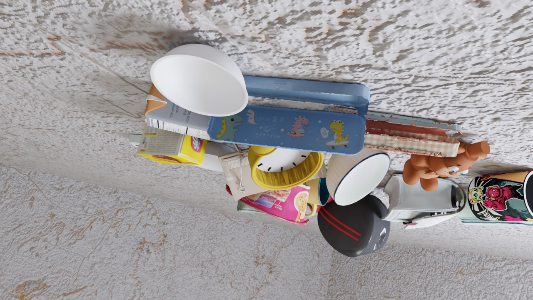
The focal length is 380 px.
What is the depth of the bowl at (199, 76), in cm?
43.1
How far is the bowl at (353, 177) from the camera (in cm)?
65.5
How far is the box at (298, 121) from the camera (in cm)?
47.7
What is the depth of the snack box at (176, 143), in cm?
66.7
